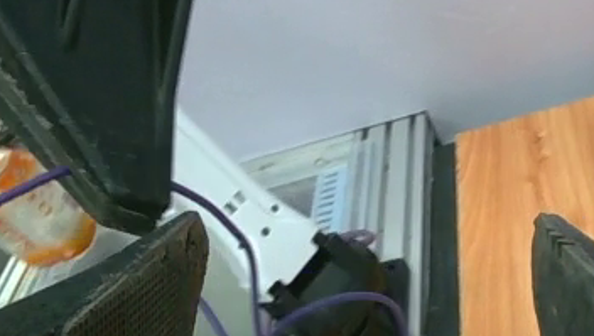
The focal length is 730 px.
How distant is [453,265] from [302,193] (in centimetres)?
22.9

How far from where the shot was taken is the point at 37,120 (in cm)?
14.1

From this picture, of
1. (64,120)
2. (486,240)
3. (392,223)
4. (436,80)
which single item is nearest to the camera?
(64,120)

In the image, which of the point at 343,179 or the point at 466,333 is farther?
the point at 343,179

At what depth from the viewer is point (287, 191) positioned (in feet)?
2.781

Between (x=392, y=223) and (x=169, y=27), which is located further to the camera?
(x=392, y=223)

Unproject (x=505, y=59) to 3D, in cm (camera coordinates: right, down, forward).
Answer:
(22.6, -11.6, 75.8)

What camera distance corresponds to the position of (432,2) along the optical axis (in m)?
0.725

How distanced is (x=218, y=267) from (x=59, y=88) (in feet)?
2.214

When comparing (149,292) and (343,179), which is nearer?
(149,292)

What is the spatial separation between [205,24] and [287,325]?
38.9 cm

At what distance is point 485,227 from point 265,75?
0.310m

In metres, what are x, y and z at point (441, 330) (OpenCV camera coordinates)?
(0.125, 0.139, 0.619)

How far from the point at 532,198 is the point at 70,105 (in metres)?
0.586

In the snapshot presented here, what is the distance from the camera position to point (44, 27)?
5.68 inches

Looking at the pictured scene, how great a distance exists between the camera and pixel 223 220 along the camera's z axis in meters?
0.508

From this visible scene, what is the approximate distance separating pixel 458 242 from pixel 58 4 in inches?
22.46

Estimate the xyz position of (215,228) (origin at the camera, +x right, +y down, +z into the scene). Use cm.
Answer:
(-5.4, 4.2, 51.7)

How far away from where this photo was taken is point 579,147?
0.674m

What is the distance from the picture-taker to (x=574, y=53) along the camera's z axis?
0.736 meters

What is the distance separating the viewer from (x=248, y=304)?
0.749 m

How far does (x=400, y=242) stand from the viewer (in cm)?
70.6

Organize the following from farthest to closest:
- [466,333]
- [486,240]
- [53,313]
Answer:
[486,240]
[466,333]
[53,313]
